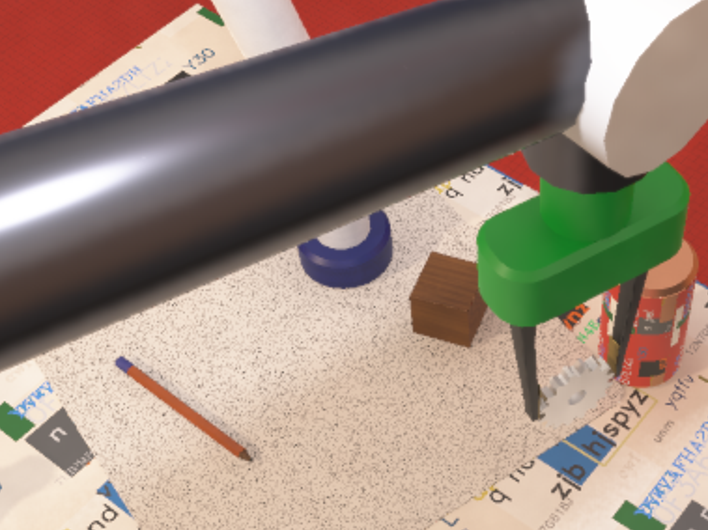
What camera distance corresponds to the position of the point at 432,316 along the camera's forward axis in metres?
0.99

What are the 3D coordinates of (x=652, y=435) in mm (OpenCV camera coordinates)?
(224, 129, 938)

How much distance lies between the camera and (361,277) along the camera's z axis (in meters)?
1.04

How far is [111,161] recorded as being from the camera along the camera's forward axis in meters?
0.42

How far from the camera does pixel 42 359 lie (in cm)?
103.9

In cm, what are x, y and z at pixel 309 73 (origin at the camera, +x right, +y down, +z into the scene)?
(-1.5, -6.8, 46.3)

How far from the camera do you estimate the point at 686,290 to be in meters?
0.88

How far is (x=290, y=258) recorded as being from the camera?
3.544ft

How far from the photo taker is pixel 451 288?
0.98 meters

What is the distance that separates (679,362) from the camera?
3.142ft

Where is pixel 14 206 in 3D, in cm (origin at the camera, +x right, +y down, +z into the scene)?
(-10.0, -1.7, 39.9)

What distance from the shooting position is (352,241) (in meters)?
1.03
